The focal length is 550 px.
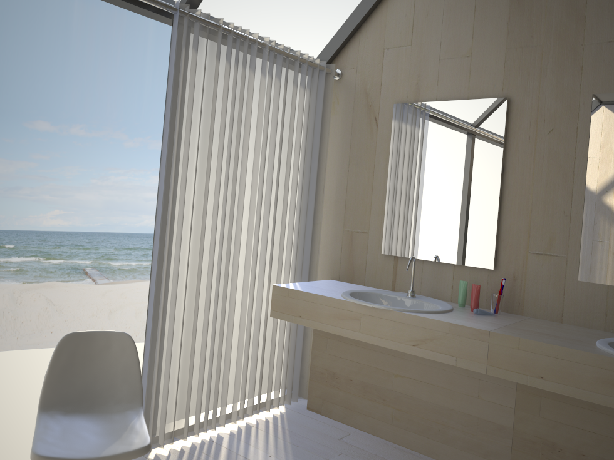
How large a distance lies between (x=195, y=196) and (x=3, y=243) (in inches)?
407

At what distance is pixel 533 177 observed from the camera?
106 inches

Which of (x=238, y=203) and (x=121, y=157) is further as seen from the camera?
(x=121, y=157)

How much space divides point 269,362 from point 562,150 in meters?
1.91

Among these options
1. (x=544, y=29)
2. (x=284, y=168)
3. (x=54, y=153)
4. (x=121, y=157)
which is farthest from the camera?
(x=121, y=157)

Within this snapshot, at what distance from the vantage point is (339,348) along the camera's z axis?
3.25 meters

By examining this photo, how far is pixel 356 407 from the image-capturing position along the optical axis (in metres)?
3.17

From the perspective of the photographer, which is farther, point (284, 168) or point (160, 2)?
point (284, 168)

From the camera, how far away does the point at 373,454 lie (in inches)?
113

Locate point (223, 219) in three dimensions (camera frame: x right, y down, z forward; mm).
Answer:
(-424, -51, 2810)

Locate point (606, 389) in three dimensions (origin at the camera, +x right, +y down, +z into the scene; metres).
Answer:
(1.07, 0.57, 2.02)

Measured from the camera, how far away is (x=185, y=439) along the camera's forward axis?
2749 millimetres

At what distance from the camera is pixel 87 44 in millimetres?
11875

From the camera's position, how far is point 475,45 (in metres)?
2.89

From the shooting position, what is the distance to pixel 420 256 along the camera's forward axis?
3049 millimetres

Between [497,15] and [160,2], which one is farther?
[497,15]

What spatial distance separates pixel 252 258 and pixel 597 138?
179 cm

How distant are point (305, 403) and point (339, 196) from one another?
51.0 inches

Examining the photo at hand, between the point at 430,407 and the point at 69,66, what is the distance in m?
11.4

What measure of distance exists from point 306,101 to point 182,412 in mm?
1822

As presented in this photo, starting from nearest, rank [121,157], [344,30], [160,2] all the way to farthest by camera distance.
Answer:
[160,2] < [344,30] < [121,157]

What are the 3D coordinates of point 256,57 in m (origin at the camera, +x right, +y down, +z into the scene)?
(-0.27, -0.92, 2.92)

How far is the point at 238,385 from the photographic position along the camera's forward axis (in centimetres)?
299
